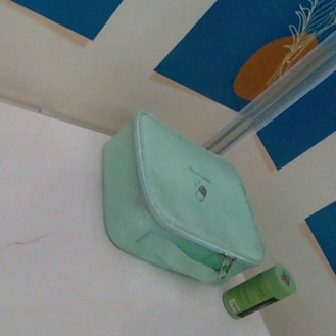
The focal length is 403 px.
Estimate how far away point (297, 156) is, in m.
0.759
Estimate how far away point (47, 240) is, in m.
0.490
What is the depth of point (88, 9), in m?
0.526
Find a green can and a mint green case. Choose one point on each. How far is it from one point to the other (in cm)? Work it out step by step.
Green can: at (257, 290), depth: about 60.7 cm
Mint green case: at (179, 201), depth: about 56.5 cm
Offset in the image plane: about 18.3 cm
Depth offset = 60.7 - 56.5 = 4.2 cm
Straight-line distance = sqrt(offset in the image plane^2 + depth offset^2) = sqrt(18.3^2 + 4.2^2) = 18.8 cm
